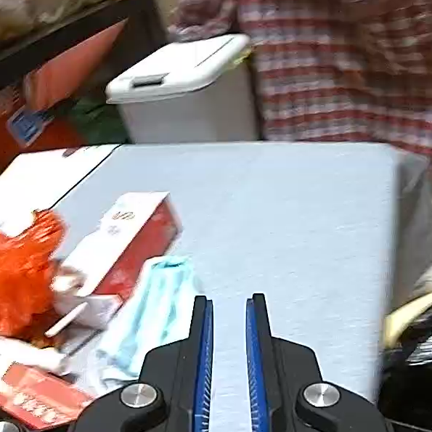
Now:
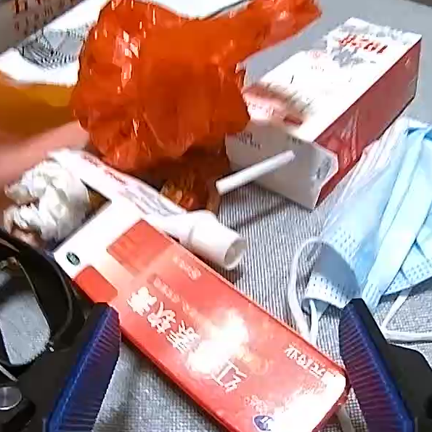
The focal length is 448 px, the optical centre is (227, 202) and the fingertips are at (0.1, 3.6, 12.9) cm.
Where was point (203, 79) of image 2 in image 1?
[23, 279]
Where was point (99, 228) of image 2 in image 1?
out of view
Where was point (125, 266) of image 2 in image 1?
[10, 386]
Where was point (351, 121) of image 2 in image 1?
[118, 272]
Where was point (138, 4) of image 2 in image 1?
out of view
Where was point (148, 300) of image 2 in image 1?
[22, 398]
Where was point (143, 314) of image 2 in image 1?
[20, 405]
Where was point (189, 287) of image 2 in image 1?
[41, 387]
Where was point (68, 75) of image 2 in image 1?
out of view
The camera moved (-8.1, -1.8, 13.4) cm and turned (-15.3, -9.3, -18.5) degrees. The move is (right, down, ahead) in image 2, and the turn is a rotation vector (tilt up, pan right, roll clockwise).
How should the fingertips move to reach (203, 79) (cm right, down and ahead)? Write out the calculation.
Match in image 1: (23, 279)
Lens distortion: too large to triangulate
Estimated depth ≈ 16.1 cm
Right of the camera ≈ -0.9 cm
Down from the camera ≈ -4.6 cm
From the fingertips = (right, down, depth) - fingertips = (-0.9, -4.6, 16.1) - (0.1, 3.6, 12.9) = (-1.0, -8.2, 3.2) cm
Is that point where the fingertips would close? no
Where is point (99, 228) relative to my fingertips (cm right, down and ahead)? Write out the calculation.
Match in image 1: out of view, so can't triangulate
Estimated depth ≈ 15.7 cm
Right of the camera = (x - centre x) × depth / focal length = (99 - 227) × 15.7 / 448 = -4.5 cm
Down from the camera = (y - centre y) × depth / focal length = (228 - 202) × 15.7 / 448 = 0.9 cm
From the fingertips = (right, down, depth) - fingertips = (-4.5, 0.9, 15.7) - (0.1, 3.6, 12.9) = (-4.6, -2.7, 2.8) cm
Is that point where the fingertips would close? no
